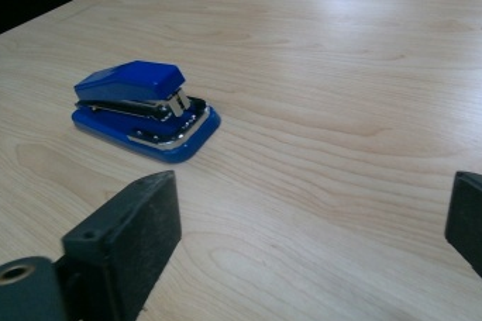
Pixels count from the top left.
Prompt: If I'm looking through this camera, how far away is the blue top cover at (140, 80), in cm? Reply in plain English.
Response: The z-distance from the camera to the blue top cover at (140, 80) is 20.2 cm.

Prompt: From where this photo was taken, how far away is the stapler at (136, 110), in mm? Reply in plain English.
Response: Seen from the camera, the stapler at (136, 110) lies at a depth of 229 mm.

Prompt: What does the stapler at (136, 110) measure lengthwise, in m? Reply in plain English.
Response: Measured along its longest side, the stapler at (136, 110) is about 0.112 m.

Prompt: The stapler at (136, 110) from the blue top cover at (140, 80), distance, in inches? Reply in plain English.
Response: A straight line from the stapler at (136, 110) to the blue top cover at (140, 80) would be 1.4 in long.

